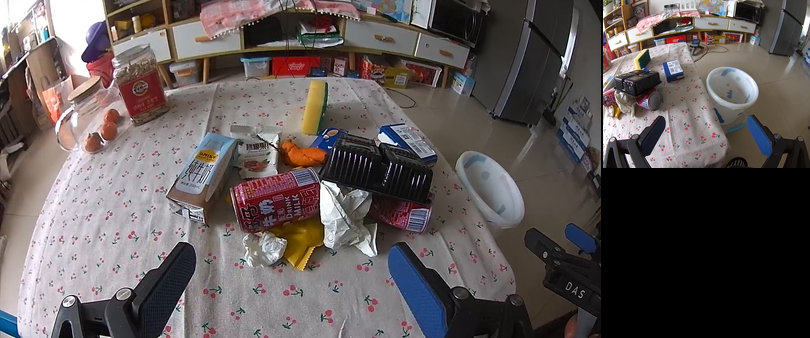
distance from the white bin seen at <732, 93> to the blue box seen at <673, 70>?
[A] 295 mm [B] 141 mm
A
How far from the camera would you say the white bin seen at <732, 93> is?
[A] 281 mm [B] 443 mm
B
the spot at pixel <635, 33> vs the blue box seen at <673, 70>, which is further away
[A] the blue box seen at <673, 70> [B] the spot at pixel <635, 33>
B
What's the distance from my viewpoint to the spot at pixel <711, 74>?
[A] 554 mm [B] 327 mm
B
